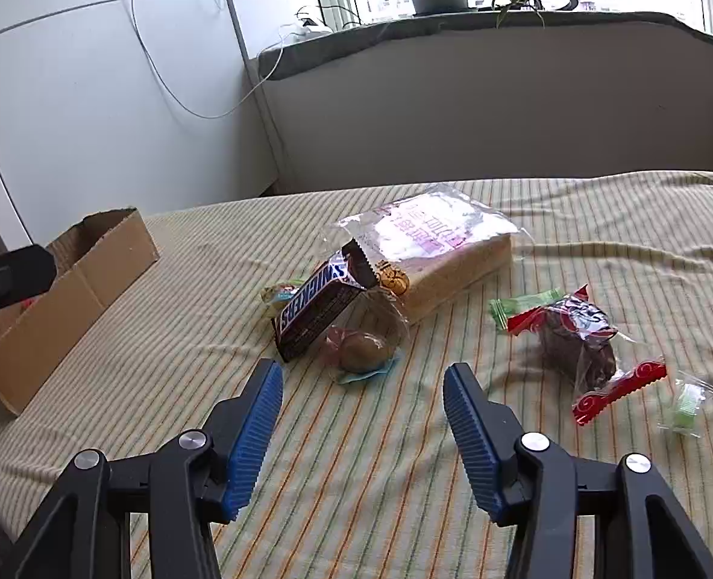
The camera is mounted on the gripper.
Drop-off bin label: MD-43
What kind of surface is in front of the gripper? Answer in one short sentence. It is covered with a wrinkled, striped cloth.
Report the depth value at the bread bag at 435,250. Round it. About 8 inches
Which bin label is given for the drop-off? Bin MD-43
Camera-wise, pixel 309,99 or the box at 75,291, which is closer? The box at 75,291
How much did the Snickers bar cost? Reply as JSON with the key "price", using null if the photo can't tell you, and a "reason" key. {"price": null, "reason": "The photo doesn't show what was paid for it."}
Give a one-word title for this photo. Snacks
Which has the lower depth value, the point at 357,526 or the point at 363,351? The point at 357,526
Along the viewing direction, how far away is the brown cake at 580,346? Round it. About 6 inches
